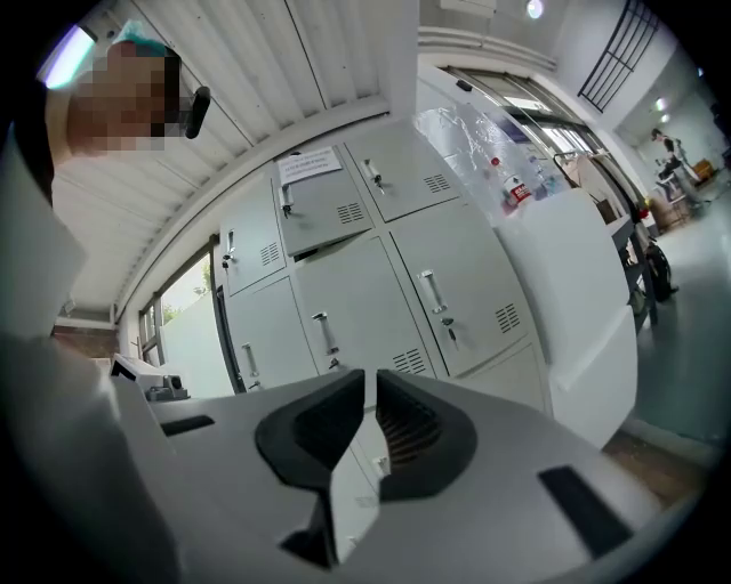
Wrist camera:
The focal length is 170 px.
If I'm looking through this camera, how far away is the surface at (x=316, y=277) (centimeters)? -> It's about 46.4 cm away.
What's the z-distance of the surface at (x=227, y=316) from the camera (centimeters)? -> 51.2 cm.
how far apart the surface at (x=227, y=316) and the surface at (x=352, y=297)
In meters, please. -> Somewhere around 0.470 m.
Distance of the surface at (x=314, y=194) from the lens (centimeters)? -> It's 50.0 cm away.
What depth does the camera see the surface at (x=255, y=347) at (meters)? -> That's 0.478 m.
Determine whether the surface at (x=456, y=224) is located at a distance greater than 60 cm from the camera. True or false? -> False
